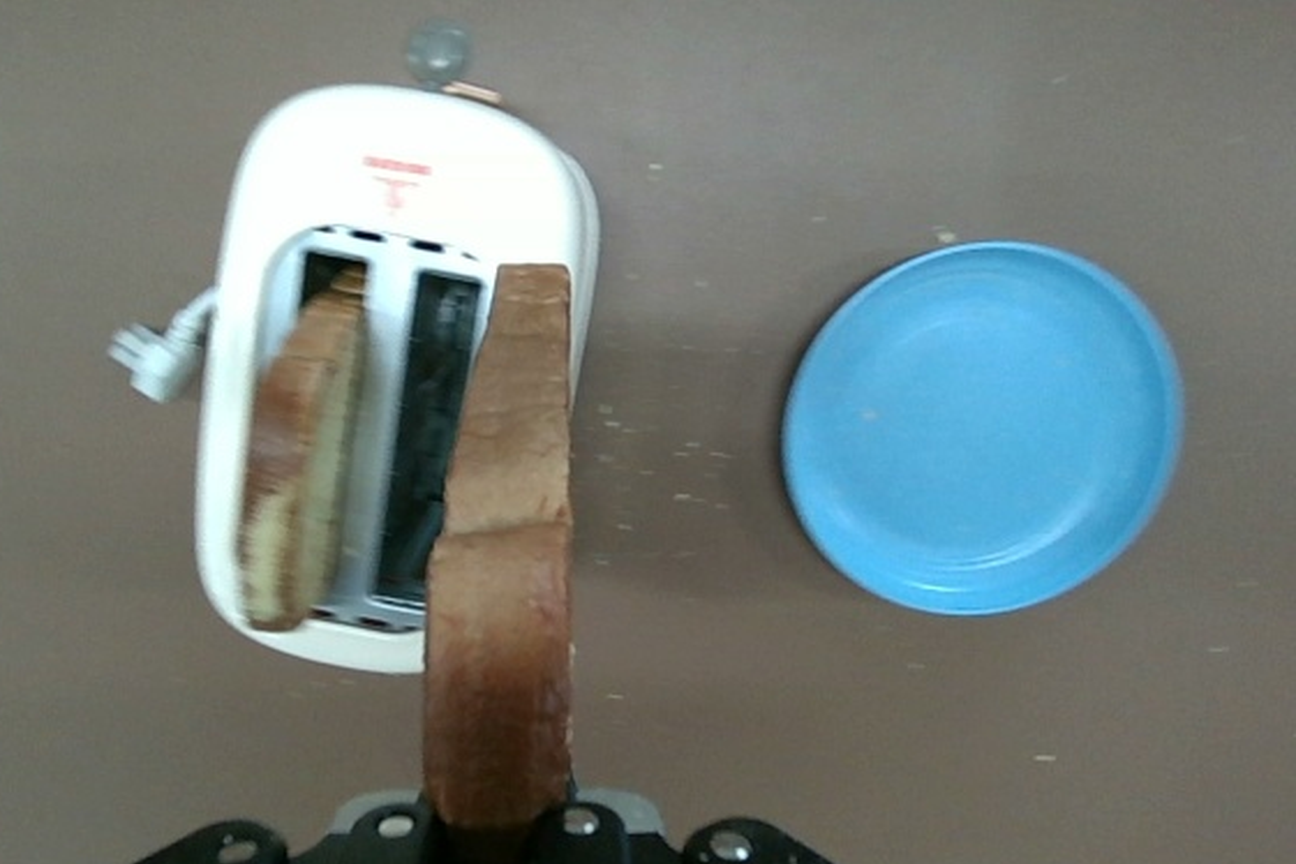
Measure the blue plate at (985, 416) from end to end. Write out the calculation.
Actual size ≈ 20.0 cm
Edge pixels: (784, 428), (1179, 428)
Apparent size = 1179 − 784 = 395 px
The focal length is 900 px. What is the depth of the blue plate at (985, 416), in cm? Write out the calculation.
Distance from the camera = focal length × actual size ÷ apparent size = 900 × 20.0 ÷ 395 = 45.6 cm
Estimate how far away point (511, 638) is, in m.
0.11
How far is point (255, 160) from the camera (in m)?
0.31
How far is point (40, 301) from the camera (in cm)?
48.6
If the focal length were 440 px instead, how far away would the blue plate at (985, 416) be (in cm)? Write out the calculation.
Distance from the camera = focal length × actual size ÷ apparent size = 440 × 20.0 ÷ 395 = 22.3 cm
